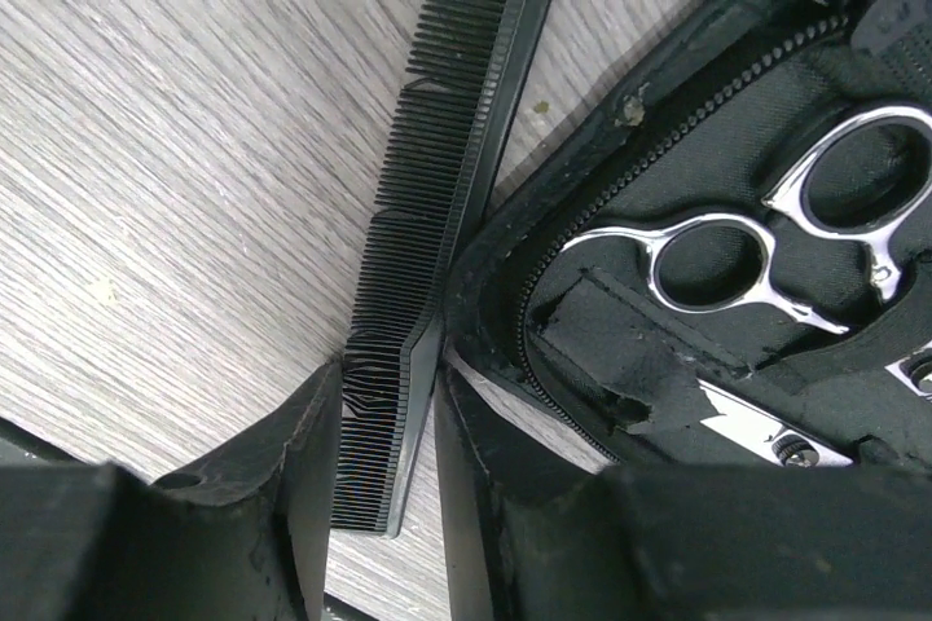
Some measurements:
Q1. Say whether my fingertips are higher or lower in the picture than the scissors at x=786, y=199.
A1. lower

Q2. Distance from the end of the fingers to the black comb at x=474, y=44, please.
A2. approx. 8.3 cm

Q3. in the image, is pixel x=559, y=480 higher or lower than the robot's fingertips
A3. lower

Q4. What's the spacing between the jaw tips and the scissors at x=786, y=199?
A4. approx. 9.6 cm

